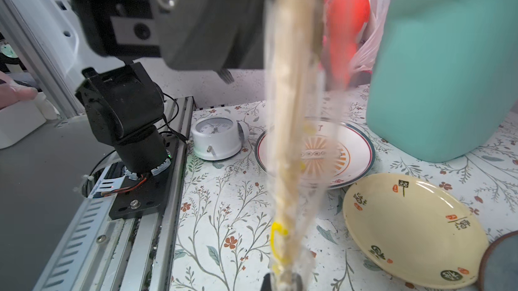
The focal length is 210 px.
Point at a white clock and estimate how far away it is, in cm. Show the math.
Pixel: (219, 135)
Opposite edges: (192, 141), (248, 134)
Apparent size = √((248 − 192)² + (141 − 134)²) = 56 px
True size ≈ 9.9 cm
Distance = focal length × true size ÷ apparent size = 210 × 9.9 ÷ 56 = 37.1 cm
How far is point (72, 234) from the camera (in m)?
0.272
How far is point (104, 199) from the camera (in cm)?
31.5
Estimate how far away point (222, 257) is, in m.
0.241
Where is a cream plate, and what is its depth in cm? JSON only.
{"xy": [420, 234], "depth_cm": 25.0}
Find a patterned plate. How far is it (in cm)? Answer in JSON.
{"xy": [357, 152], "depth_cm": 36.1}
